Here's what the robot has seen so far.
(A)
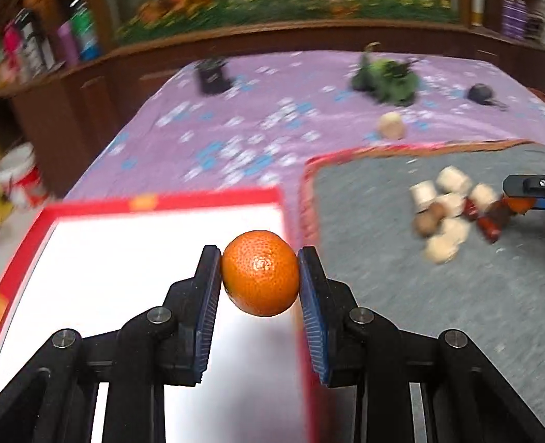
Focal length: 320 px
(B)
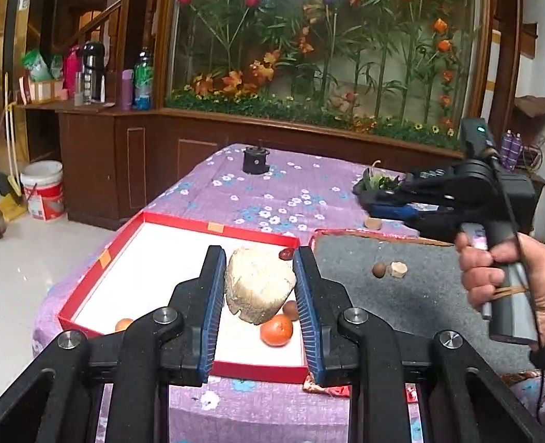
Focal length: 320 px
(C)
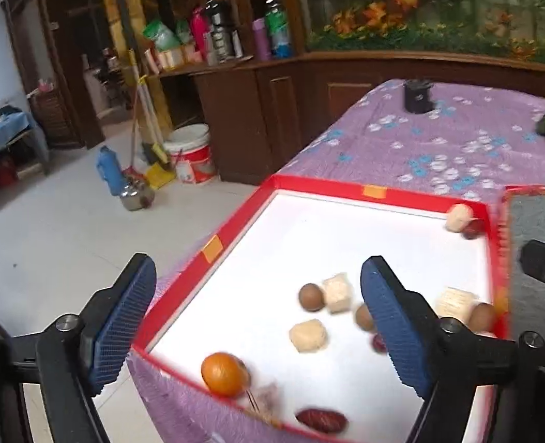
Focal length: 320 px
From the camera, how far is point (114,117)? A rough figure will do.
3.82 m
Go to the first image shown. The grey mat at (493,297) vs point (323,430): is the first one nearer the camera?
no
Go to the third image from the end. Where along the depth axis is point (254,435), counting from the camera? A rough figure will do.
0.16 m
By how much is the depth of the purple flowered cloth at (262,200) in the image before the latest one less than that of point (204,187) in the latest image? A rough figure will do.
1.34 m
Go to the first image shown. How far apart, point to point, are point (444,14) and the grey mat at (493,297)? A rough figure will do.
1.60 m
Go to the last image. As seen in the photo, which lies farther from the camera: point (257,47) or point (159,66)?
point (159,66)
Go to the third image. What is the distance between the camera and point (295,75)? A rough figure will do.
1.52 m
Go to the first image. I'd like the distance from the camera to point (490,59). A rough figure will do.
1.20 m
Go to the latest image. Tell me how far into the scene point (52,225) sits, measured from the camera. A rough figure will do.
1.96 m
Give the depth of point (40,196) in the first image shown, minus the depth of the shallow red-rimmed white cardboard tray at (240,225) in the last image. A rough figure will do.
1.22 m
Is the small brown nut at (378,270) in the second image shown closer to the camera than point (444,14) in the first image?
yes
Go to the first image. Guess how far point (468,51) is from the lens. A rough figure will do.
1.23 m
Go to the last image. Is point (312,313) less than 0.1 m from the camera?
no
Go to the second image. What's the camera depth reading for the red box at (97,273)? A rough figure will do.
0.36 m
